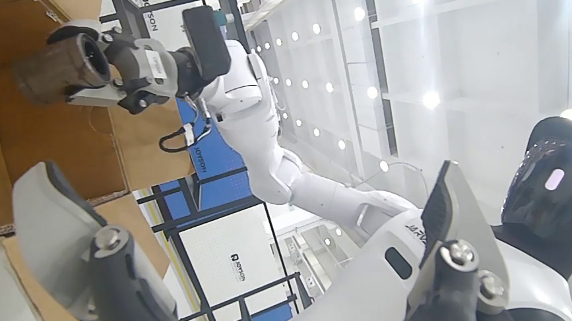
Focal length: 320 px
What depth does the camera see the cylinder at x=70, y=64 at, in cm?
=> Its depth is about 28.7 centimetres.
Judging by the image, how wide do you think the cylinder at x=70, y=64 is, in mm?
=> Looks like 50 millimetres.
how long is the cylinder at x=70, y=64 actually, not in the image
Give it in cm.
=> I'd guess 8.4 centimetres.
